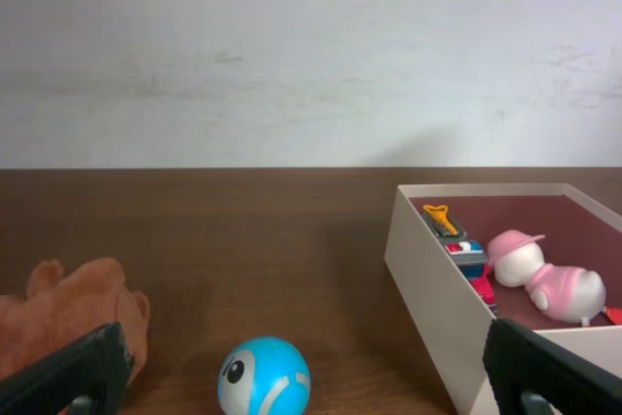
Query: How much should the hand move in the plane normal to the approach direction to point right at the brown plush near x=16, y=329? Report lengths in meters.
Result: 0.176 to the left; 0.091 down
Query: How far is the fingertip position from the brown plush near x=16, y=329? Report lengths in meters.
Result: 0.220
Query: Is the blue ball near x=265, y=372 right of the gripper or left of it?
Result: left
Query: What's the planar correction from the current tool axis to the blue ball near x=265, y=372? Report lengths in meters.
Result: 0.026 to the left; 0.111 down
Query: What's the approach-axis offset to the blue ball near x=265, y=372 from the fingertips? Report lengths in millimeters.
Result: 84
